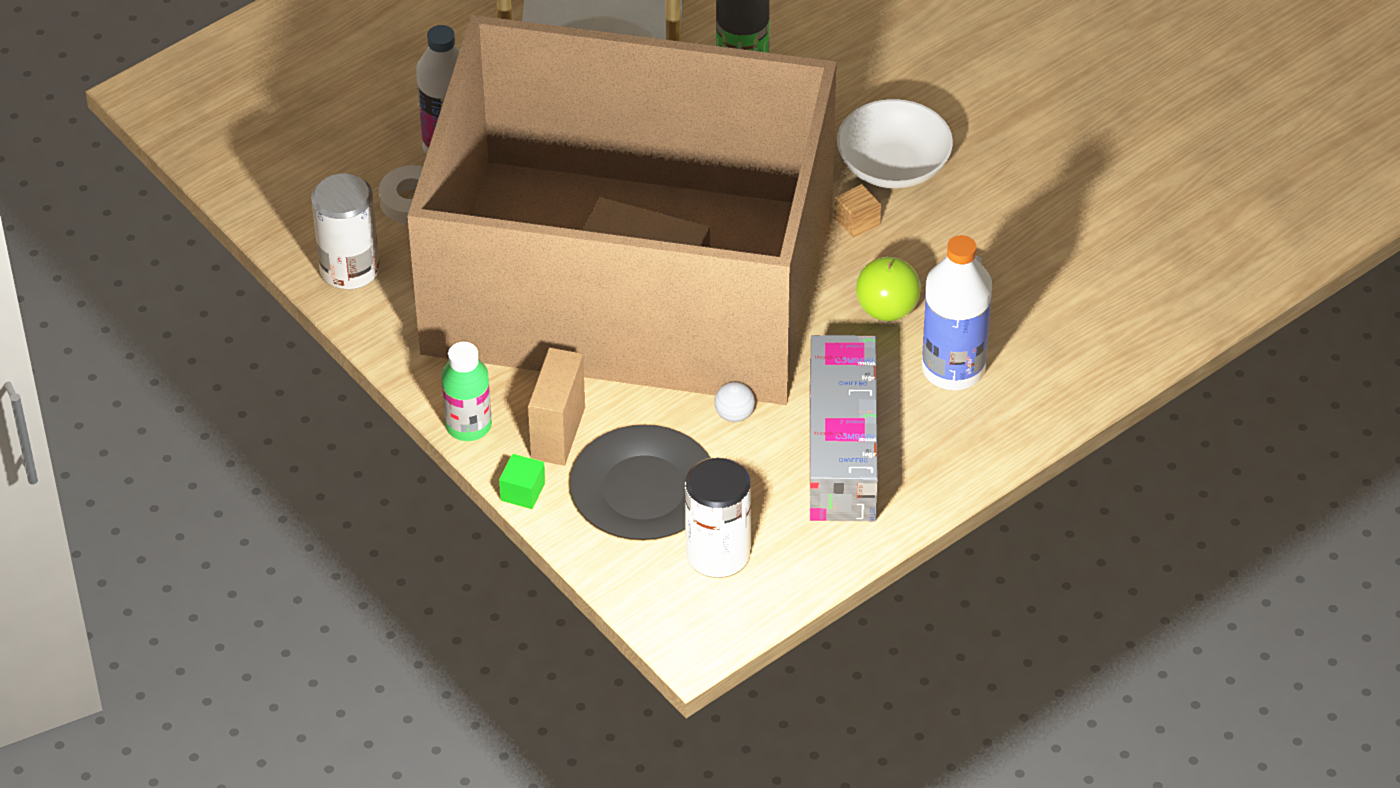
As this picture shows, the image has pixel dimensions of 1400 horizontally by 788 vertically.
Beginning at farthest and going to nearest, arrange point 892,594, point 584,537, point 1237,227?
point 892,594, point 1237,227, point 584,537

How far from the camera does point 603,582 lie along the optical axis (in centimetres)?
405.1

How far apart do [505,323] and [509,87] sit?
0.30 meters

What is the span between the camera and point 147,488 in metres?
4.99

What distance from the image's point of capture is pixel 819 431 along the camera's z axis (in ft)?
13.40

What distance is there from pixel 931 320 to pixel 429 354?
0.54m

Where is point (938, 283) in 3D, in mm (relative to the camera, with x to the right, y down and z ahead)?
(248, -115, 4116)

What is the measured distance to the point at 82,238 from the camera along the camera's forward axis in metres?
5.27

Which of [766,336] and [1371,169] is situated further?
[1371,169]

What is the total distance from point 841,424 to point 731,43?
541 millimetres

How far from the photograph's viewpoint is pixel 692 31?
4566 mm

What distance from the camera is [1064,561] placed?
4909mm

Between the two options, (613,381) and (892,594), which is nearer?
(613,381)

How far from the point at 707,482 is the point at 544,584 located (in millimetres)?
945

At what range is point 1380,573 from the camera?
16.057ft

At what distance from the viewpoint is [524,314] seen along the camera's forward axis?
13.673ft

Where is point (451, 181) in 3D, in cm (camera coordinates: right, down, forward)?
(-26.6, -22.7, 423.0)
